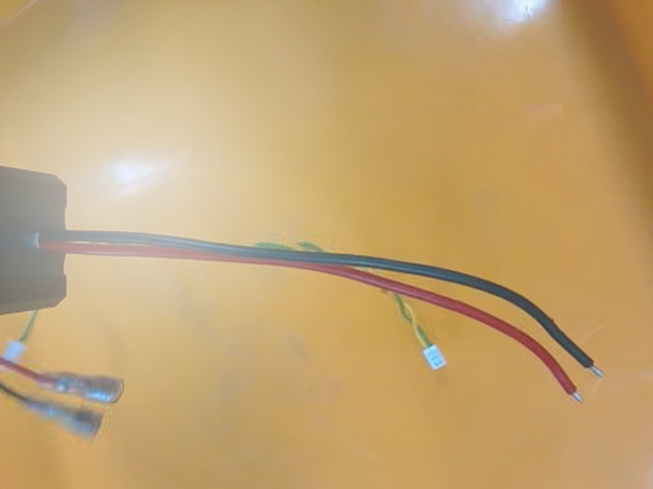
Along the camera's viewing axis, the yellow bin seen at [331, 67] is 0.162m out.
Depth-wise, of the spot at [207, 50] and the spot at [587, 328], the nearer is the spot at [587, 328].
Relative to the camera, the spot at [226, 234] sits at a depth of 0.176m.
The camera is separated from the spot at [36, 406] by 0.207m.
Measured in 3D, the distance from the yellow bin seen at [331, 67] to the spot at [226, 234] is 0.064m.
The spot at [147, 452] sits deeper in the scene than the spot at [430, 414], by 0.036m.
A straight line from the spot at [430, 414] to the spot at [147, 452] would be 0.105m long.
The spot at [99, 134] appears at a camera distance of 0.196m.
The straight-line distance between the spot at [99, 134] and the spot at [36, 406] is 0.112m.
